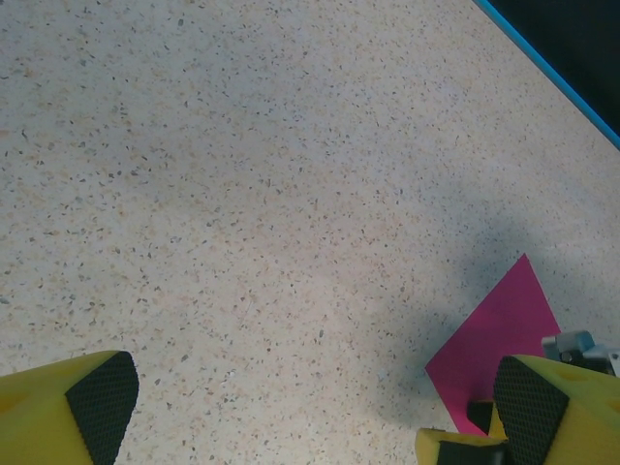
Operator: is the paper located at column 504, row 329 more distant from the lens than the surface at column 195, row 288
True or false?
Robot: True
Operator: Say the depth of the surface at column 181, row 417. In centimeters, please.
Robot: 21.7 cm
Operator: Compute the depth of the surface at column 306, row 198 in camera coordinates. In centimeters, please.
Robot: 28.0 cm
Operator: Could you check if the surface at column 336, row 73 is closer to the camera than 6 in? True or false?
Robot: False
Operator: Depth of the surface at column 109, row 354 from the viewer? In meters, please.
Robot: 0.085 m
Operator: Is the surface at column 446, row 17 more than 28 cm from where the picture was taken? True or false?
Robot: True
